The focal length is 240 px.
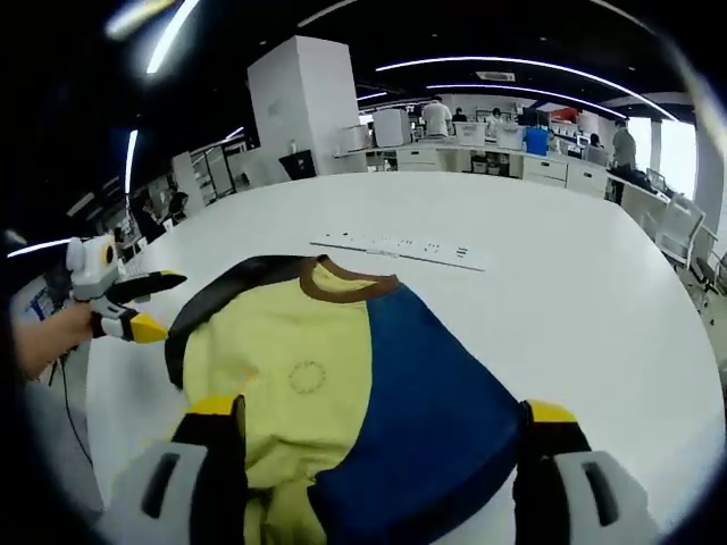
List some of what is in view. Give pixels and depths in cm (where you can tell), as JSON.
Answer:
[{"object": "table", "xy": [591, 284]}, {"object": "garment", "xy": [307, 365], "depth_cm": 19.9}, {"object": "white pillar", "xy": [297, 114], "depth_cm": 213.1}]

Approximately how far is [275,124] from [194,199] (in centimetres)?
404.5

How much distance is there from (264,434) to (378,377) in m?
0.10

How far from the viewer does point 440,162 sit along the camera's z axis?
1960 millimetres

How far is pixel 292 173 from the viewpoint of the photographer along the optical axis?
2298 mm

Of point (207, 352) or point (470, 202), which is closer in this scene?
point (207, 352)

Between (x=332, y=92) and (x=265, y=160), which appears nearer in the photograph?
(x=332, y=92)

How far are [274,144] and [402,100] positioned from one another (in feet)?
15.11

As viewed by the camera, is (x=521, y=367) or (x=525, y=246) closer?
(x=521, y=367)

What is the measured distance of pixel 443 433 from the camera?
134mm

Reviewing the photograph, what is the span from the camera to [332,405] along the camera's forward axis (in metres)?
0.16

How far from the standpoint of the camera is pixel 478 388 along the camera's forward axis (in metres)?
0.16

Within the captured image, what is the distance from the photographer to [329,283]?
0.30m

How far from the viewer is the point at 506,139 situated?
5.208 feet

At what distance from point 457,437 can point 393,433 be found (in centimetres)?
4.3

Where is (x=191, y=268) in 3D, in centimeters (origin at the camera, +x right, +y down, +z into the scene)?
(-45.1, -5.2, 45.3)

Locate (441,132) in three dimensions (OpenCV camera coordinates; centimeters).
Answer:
(117.0, -285.8, 353.7)

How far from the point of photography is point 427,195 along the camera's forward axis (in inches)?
21.85
